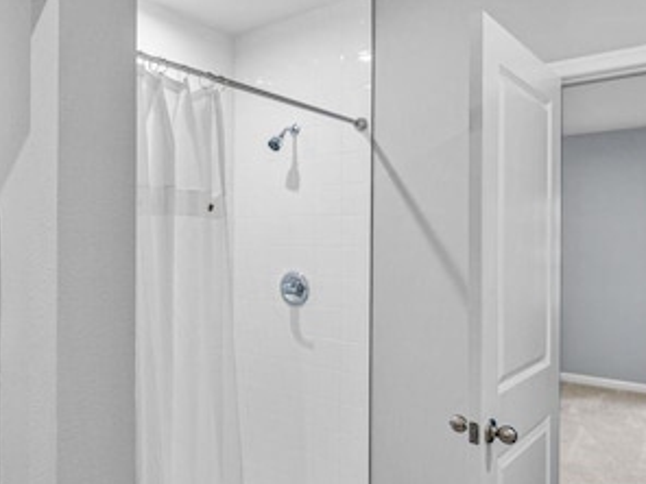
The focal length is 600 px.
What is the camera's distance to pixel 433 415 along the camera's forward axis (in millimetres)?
2536

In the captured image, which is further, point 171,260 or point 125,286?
point 171,260

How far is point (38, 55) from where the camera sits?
4.00 ft

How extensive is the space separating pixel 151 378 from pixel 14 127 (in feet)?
2.62

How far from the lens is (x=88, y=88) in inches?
49.1

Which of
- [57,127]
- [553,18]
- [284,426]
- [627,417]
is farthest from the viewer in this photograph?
[627,417]

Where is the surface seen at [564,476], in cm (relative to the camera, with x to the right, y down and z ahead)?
(143, 146, 393)

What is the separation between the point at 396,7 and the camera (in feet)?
8.71

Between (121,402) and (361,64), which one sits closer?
(121,402)

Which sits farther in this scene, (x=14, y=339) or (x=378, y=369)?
(x=378, y=369)

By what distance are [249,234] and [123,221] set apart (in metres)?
1.72

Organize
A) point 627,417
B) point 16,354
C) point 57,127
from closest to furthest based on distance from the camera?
point 57,127, point 16,354, point 627,417

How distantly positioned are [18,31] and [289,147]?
1.53 meters

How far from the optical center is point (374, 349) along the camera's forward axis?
270 centimetres

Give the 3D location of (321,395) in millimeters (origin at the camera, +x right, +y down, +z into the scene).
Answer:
(-30, 732, 2831)

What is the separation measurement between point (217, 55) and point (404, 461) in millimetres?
2118

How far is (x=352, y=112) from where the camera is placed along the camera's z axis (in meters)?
2.76

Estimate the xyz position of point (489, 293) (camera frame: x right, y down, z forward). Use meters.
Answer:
(0.41, 0.14, 1.65)

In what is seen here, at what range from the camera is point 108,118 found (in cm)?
129

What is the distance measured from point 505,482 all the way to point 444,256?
100 centimetres

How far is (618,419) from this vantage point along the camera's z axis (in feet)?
17.4

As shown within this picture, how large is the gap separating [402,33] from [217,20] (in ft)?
2.96

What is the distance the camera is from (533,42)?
2.35 metres
